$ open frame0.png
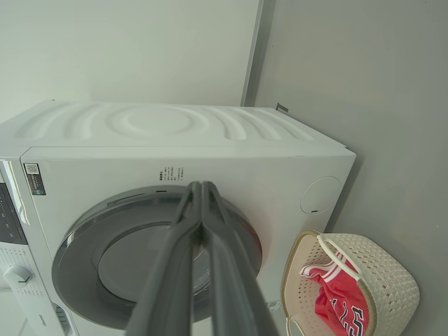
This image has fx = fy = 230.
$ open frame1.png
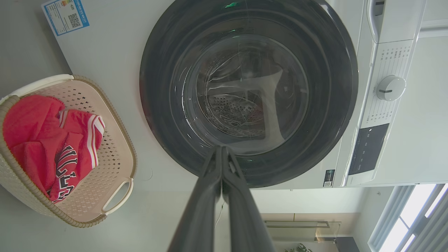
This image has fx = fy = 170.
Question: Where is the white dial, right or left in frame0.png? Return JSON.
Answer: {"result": "left"}

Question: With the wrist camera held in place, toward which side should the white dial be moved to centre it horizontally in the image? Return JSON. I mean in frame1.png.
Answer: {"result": "left"}

